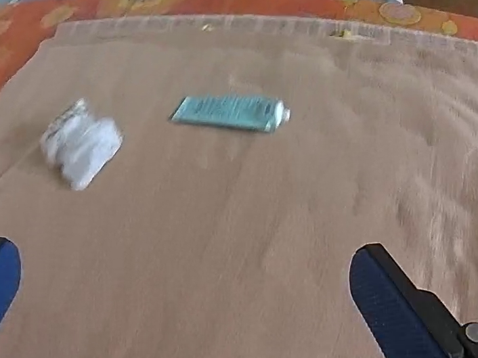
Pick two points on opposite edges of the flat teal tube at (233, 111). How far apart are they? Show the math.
Real span ≈ 11.2 cm
Edges: (176, 107), (290, 116)
Span in pixels = √((290 - 176)² + (116 - 107)²) = 114 px
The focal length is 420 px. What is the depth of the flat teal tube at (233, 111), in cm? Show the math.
Distance from the camera = focal length · real span / span in pixels = 420 · 11.2 / 114 = 41.3 cm
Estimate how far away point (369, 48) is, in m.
0.424
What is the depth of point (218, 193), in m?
0.329
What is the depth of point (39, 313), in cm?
27.7
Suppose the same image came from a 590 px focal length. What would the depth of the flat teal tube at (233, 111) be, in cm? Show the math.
Distance from the camera = focal length · real span / span in pixels = 590 · 11.2 / 114 = 58.0 cm
